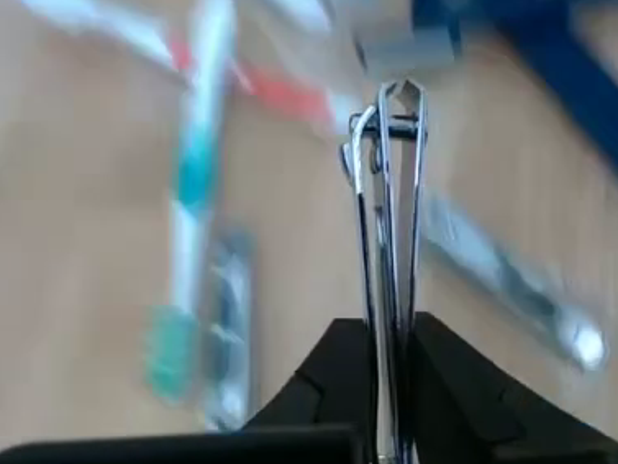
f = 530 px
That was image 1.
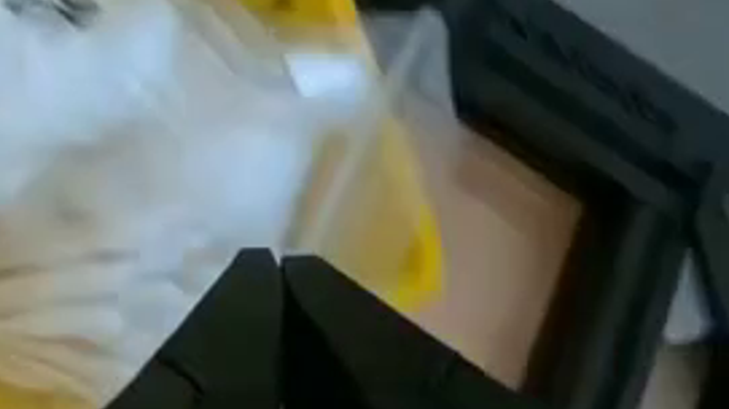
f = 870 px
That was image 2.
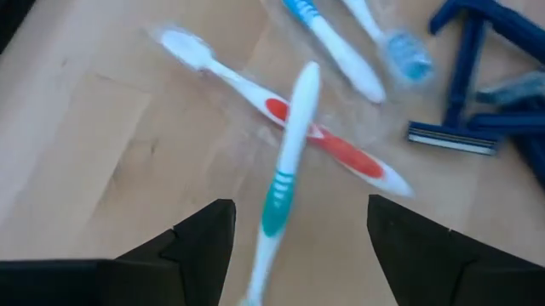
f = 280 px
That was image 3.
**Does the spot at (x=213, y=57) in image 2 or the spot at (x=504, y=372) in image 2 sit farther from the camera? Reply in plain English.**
Between the spot at (x=213, y=57) in image 2 and the spot at (x=504, y=372) in image 2, the more distant from the lens is the spot at (x=504, y=372) in image 2.

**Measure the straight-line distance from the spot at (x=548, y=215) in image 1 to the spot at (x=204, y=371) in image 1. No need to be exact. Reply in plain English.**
The distance of the spot at (x=548, y=215) in image 1 from the spot at (x=204, y=371) in image 1 is about 13cm.

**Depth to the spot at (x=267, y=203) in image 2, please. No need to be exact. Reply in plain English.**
The camera sees the spot at (x=267, y=203) in image 2 at a depth of 15cm.

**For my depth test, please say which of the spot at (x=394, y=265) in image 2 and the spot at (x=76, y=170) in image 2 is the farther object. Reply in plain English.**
Given the spot at (x=394, y=265) in image 2 and the spot at (x=76, y=170) in image 2, the farther one from the lens is the spot at (x=394, y=265) in image 2.

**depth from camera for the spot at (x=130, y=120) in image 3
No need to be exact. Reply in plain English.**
Seen from the camera, the spot at (x=130, y=120) in image 3 lies at a depth of 16cm.

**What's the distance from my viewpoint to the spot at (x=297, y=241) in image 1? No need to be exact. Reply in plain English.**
Along the camera's viewing axis, the spot at (x=297, y=241) in image 1 is 19cm out.

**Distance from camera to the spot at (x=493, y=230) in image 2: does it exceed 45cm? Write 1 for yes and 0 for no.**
0

